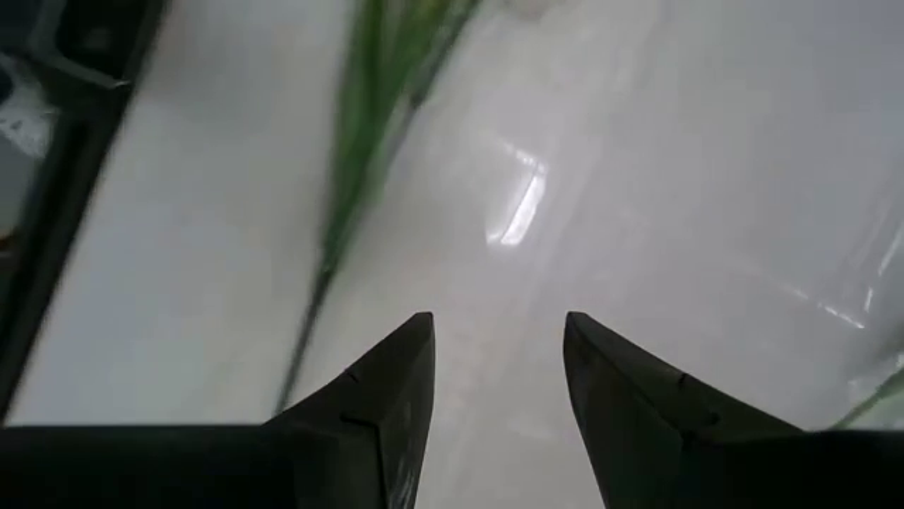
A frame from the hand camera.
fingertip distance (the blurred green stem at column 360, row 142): 5 inches
